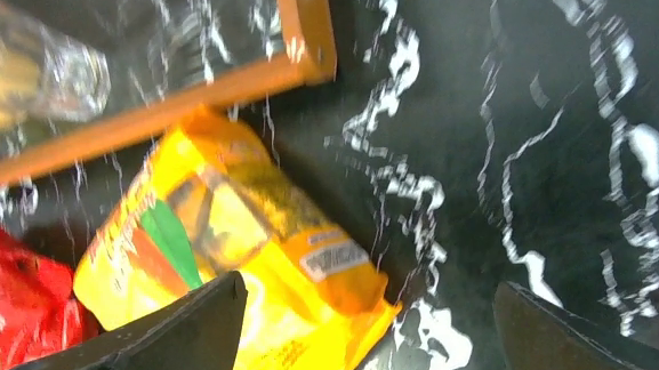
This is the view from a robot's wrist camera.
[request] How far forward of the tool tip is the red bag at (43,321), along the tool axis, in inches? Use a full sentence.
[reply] Along the tool axis, the red bag at (43,321) sits beyond the tool tip by 2.2 in.
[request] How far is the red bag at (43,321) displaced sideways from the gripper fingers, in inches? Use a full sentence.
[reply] The left-right offset of the red bag at (43,321) with respect to the end effector is 8.0 in left.
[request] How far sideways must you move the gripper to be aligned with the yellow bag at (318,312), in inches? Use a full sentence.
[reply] The arm's lateral step to align the jaws with the yellow bag at (318,312) is 0.8 in left.
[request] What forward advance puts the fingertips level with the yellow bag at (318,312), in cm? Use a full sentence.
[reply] Along where the gripper points, the separation between its tips and the yellow bag at (318,312) is 1.2 cm.
